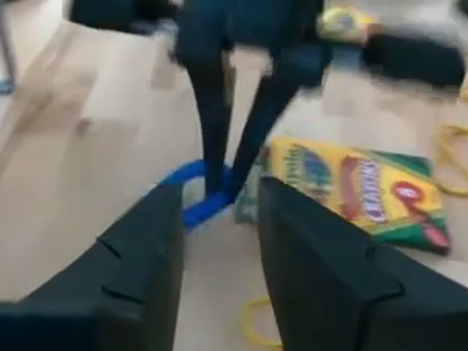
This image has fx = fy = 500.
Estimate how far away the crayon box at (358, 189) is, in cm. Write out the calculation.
Physical span ≈ 10.2 cm
Edges: (264, 169), (442, 208)
Span in the image = √((442 - 264)² + (208 - 169)²) = 182 px
Distance = focal length · physical span / span in the image = 500 · 10.2 / 182 = 28.0 cm
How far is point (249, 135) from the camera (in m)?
0.25
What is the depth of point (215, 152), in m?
0.26
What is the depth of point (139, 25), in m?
0.25
